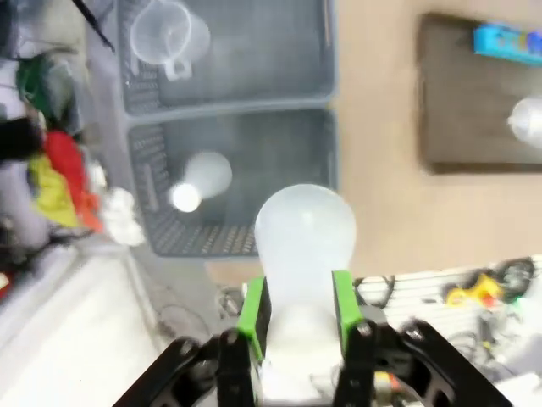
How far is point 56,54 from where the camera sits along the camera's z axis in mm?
1230

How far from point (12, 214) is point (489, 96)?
2.68 metres

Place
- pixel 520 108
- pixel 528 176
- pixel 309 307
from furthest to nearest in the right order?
pixel 528 176 > pixel 520 108 > pixel 309 307

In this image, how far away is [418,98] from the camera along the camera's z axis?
1.540ft

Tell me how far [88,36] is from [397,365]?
1785mm

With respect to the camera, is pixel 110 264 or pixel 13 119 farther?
pixel 110 264

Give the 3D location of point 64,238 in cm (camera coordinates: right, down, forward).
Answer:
(-137.6, 20.0, 170.7)

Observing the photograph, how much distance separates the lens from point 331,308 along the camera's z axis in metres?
0.14

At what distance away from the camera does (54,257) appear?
167.4 cm

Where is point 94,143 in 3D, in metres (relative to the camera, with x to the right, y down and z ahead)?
(-0.919, -0.333, 1.380)

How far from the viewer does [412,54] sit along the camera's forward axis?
0.44 m

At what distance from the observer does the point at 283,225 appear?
0.21 metres

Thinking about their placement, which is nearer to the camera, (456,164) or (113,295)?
(456,164)

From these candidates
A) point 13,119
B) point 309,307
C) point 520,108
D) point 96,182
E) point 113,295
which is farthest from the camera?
point 113,295

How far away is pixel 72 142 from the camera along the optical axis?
1.31 m

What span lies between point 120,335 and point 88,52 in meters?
1.58

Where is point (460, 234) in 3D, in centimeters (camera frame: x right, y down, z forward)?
(39.0, 5.4, 55.7)

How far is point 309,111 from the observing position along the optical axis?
496 millimetres

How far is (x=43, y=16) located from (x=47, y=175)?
0.98 metres

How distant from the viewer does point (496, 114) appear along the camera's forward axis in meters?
0.45

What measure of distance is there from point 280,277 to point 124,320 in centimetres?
182.4

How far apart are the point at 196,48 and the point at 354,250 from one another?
1.523 ft

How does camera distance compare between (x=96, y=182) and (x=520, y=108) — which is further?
(x=96, y=182)
